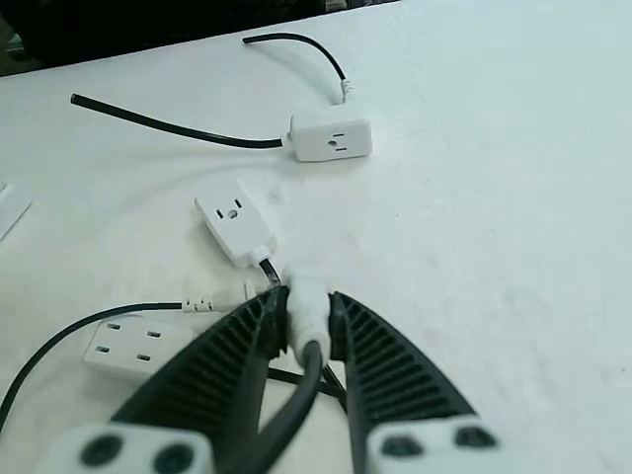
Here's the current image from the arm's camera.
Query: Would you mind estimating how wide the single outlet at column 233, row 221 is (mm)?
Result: Roughly 29 mm.
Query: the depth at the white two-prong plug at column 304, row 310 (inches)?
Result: Roughly 5.0 in.
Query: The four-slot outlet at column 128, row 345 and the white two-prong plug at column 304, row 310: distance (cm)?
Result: Roughly 13.1 cm.
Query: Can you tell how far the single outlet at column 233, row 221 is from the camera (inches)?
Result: Roughly 9.8 in.
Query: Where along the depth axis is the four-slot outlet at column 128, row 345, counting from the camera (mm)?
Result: Roughly 218 mm.
